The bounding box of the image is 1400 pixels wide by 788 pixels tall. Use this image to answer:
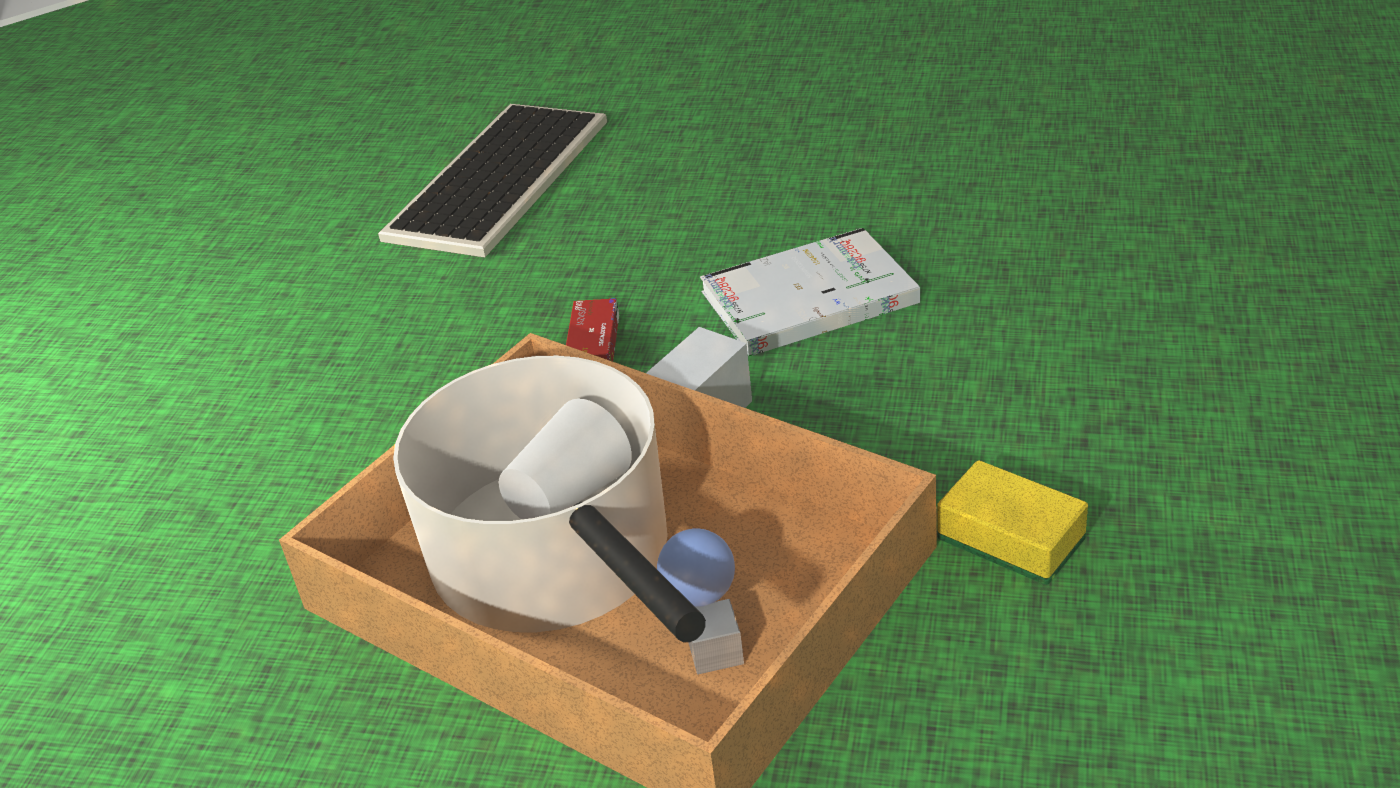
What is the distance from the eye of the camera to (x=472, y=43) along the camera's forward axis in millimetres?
2005

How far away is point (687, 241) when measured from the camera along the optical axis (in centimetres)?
156.1

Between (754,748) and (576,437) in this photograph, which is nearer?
(754,748)

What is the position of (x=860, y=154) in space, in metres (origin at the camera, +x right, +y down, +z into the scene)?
(0.178, -0.266, 1.668)

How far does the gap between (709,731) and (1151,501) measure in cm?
40.7

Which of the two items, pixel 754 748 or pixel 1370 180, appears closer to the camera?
pixel 754 748

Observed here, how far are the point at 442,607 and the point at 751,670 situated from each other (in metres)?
0.254

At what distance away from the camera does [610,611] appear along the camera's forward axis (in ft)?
3.768

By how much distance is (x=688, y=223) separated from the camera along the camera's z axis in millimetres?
1589

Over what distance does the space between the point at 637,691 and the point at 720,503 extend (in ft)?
0.671

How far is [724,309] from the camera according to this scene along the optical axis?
1425 mm

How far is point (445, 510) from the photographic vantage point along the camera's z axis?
124.2cm

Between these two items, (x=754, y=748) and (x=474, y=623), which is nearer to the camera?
(x=754, y=748)

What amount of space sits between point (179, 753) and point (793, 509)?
1.638 feet

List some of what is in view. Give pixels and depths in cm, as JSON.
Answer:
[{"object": "pot", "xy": [546, 550], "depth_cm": 108.7}, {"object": "book", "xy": [809, 290], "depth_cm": 143.6}]

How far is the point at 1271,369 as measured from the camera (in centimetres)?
130.3

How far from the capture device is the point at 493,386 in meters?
1.229

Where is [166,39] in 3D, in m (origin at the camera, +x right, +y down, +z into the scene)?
(-0.753, -0.500, 2.119)
